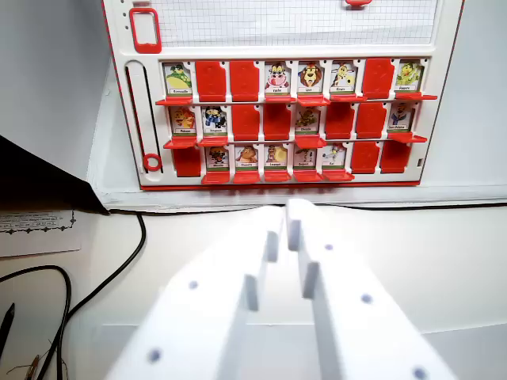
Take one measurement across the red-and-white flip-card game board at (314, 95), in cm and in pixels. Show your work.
Real size ≈ 30.9 cm
Edge pixels: (121, 95), (442, 95)
Apparent size = 442 - 121 = 321 px
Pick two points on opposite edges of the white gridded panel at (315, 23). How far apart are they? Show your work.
Real size ≈ 24.4 cm
Edge pixels: (159, 23), (432, 23)
Apparent size = 432 - 159 = 273 px
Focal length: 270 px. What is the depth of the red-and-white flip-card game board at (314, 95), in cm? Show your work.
Distance = focal length × real size / apparent size = 270 × 30.9 / 321 = 26.0 cm
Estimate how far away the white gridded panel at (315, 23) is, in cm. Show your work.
Distance = focal length × real size / apparent size = 270 × 24.4 / 273 = 24.1 cm
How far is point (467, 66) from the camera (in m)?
0.301
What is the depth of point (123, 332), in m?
0.256
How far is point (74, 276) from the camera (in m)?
0.277
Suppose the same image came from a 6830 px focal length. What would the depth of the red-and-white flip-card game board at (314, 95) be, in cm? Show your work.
Distance = focal length × real size / apparent size = 6830 × 30.9 / 321 = 657.5 cm
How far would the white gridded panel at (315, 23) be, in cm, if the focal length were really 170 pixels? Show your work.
Distance = focal length × real size / apparent size = 170 × 24.4 / 273 = 15.2 cm
